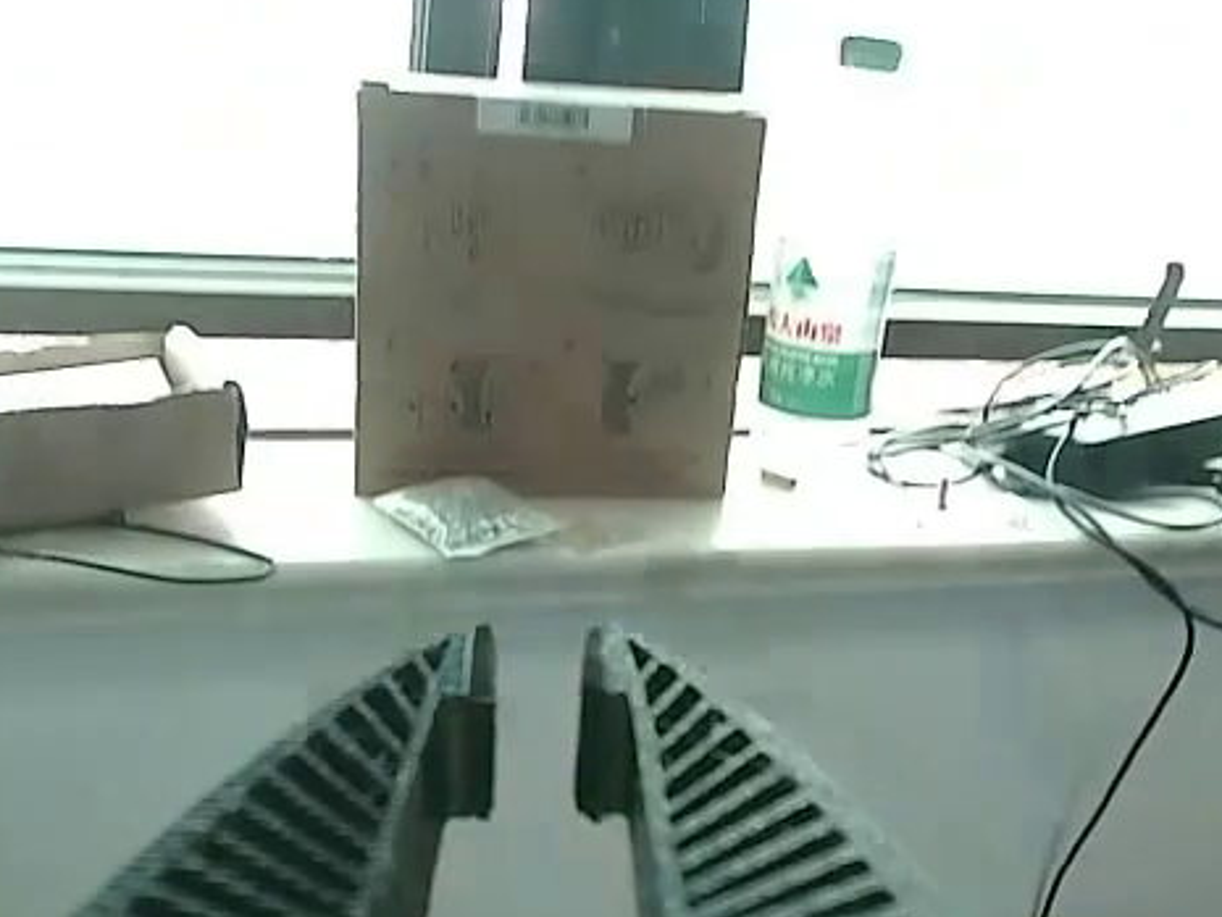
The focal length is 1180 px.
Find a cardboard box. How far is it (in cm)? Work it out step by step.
Pixel: (555, 235)
Edges: (554, 494), (562, 89)
Span in pixels = √((562 − 554)² + (494 − 89)²) = 405 px
Actual span ≈ 18.0 cm
Depth = focal length × actual span / span in pixels = 1180 × 18.0 / 405 = 52.4 cm
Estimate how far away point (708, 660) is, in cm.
54.0
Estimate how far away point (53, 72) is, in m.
0.832
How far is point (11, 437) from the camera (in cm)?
46.1
